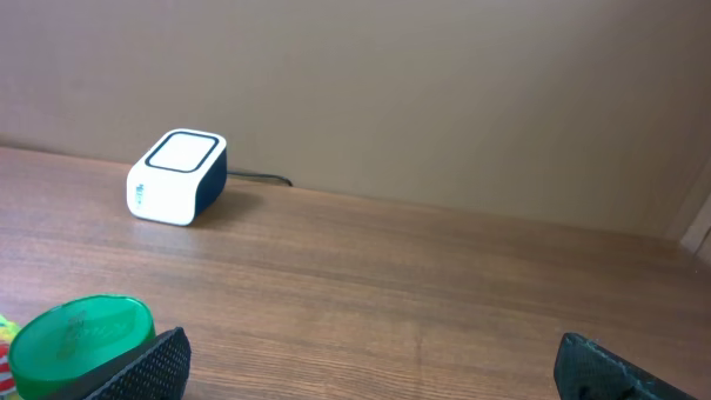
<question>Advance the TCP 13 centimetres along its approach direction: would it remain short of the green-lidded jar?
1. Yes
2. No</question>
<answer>2</answer>
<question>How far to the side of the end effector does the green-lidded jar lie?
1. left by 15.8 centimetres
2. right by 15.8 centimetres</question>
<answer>1</answer>
